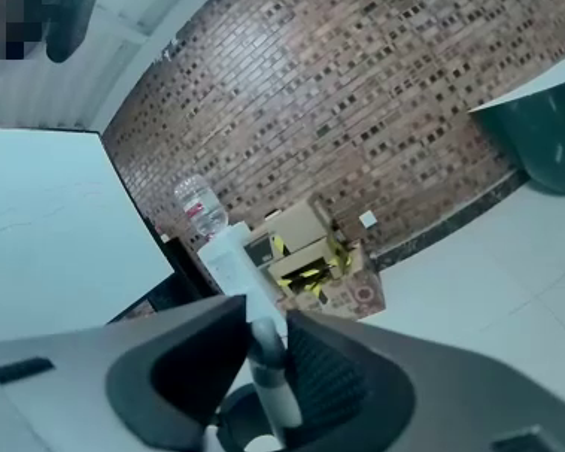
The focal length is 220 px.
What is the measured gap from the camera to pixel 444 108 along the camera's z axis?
113.1 cm

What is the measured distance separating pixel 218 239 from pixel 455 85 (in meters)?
1.82

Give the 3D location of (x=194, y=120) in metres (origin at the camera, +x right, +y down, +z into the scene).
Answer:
(-0.702, -0.832, 1.571)

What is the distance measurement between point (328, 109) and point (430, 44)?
0.81 m

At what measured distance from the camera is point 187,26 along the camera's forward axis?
1.29 m

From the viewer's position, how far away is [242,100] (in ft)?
4.69

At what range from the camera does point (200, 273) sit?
6.763ft

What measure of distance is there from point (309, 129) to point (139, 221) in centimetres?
116.7

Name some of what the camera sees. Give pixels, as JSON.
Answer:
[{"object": "thin rod", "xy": [261, 351]}]

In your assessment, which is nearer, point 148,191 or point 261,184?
point 261,184

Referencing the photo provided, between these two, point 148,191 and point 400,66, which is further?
point 148,191

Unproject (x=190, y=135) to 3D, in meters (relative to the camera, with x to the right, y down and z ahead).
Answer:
(-0.752, -0.725, 1.624)

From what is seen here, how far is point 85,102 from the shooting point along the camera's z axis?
171.1 centimetres

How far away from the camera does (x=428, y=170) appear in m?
1.30

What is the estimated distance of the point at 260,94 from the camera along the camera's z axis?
1386 mm

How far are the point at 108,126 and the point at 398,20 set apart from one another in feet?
9.14

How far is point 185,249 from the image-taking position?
2036 mm

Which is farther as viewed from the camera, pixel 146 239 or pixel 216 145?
pixel 216 145
